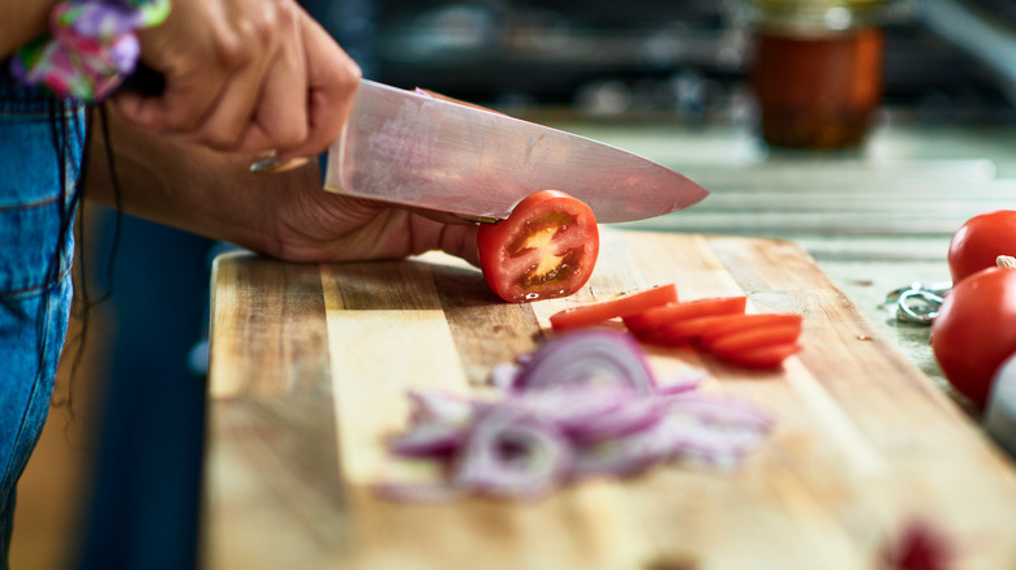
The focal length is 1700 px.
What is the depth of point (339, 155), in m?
0.860
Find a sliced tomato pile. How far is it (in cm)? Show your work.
Location: (696, 325)
Opposite edges: (552, 315), (800, 344)
Size in pixels = √((800 - 552)² + (344 - 315)²) = 250 px
Physical size ≈ 12.0 cm
Depth = focal length · physical size / size in pixels = 1700 · 12.0 / 250 = 81.6 cm
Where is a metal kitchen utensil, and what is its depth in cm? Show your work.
Location: (489, 160)
Opposite edges: (335, 142), (707, 194)
Size in pixels = √((707 - 335)² + (194 - 142)²) = 376 px
Physical size ≈ 19.7 cm
Depth = focal length · physical size / size in pixels = 1700 · 19.7 / 376 = 89.1 cm
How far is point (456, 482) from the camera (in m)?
0.680
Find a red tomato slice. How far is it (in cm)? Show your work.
Location: (614, 307)
Opposite edges: (551, 324), (676, 292)
Size in pixels = √((676 - 551)² + (324 - 292)²) = 129 px
Physical size ≈ 6.4 cm
Depth = focal length · physical size / size in pixels = 1700 · 6.4 / 129 = 84.3 cm
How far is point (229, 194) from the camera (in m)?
0.956
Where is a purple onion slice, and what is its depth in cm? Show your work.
Location: (588, 363)
Opposite edges: (522, 367), (645, 361)
Size in pixels = √((645 - 522)² + (367 - 361)²) = 123 px
Physical size ≈ 5.3 cm
Depth = focal length · physical size / size in pixels = 1700 · 5.3 / 123 = 73.3 cm
